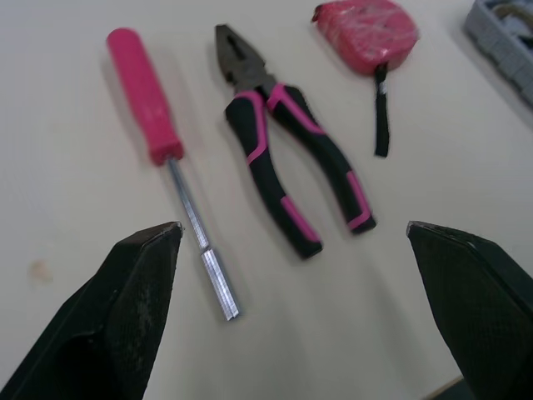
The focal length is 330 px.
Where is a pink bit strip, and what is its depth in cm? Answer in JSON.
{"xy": [304, 227], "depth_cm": 15.9}
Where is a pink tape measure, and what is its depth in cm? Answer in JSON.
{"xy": [372, 33], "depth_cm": 21.8}
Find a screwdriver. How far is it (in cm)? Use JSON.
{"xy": [148, 104], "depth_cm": 17.2}
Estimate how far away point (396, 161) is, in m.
0.201
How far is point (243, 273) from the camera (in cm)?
16.3
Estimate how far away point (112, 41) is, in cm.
18.4
